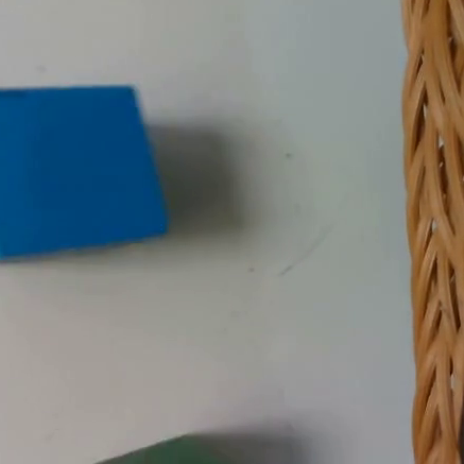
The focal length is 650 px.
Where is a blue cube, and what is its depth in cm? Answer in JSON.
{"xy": [58, 172], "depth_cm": 19.6}
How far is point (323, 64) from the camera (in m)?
0.314
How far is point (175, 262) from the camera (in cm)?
26.6
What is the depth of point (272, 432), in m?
0.278
